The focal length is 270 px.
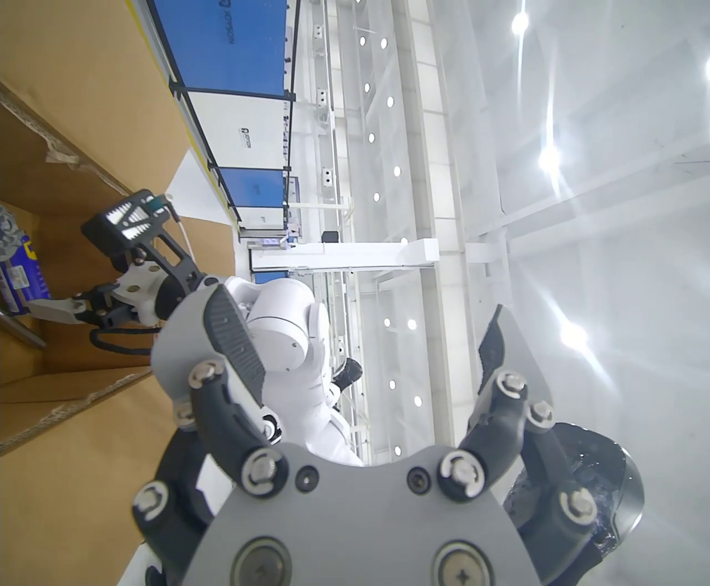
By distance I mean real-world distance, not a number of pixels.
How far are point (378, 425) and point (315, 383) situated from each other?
703.2cm

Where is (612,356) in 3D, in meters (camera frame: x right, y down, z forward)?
(2.993, 0.766, 3.012)

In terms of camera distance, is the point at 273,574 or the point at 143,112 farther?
the point at 143,112

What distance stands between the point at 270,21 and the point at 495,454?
2.837 meters

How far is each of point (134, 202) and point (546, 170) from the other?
181.86 inches

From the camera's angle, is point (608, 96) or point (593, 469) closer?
point (593, 469)

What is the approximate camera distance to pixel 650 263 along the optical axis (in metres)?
2.584

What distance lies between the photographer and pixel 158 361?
3.10 inches

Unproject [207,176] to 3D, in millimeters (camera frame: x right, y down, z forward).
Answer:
(-2073, -1557, 3449)

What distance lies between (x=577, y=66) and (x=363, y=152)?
478.6 cm

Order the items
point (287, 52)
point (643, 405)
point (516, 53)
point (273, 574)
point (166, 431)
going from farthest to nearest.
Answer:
1. point (516, 53)
2. point (643, 405)
3. point (287, 52)
4. point (166, 431)
5. point (273, 574)

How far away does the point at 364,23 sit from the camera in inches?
240.00

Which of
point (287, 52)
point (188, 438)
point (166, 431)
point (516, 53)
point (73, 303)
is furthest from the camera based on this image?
point (516, 53)

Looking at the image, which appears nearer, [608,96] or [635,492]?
[635,492]

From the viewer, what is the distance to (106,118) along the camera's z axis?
231mm

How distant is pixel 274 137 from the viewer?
3142 millimetres

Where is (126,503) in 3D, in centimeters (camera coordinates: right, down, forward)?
(-20.3, 18.0, 20.8)

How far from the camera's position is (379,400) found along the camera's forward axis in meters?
6.721

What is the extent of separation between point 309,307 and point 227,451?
10.87 inches

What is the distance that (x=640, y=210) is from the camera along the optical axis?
8.663 ft

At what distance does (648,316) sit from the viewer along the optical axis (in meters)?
2.624

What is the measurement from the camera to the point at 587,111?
295.8 centimetres

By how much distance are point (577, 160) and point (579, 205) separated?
56.4 centimetres
